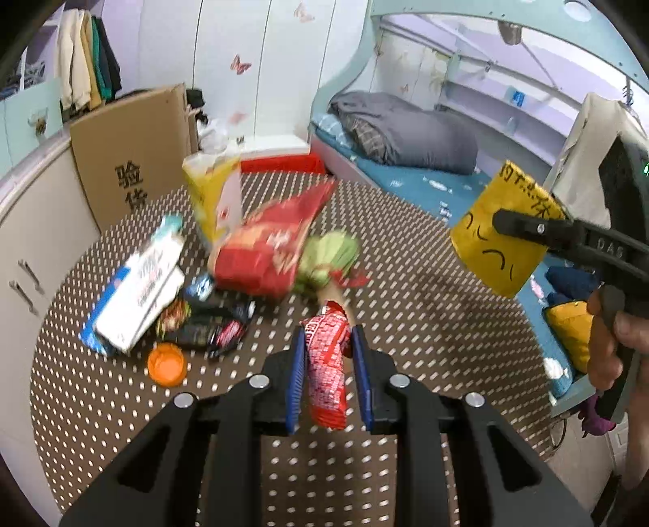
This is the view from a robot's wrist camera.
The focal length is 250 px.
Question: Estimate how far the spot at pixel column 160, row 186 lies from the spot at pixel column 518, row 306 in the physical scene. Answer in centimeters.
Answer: 107 centimeters.

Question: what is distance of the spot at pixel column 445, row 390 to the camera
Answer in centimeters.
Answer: 17 centimeters.

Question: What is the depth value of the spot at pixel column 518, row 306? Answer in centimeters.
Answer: 24 centimeters.

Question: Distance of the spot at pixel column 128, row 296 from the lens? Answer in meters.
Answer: 0.13 meters.

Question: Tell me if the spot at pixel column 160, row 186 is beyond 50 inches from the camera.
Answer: No.

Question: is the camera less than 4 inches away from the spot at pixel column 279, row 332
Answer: No.

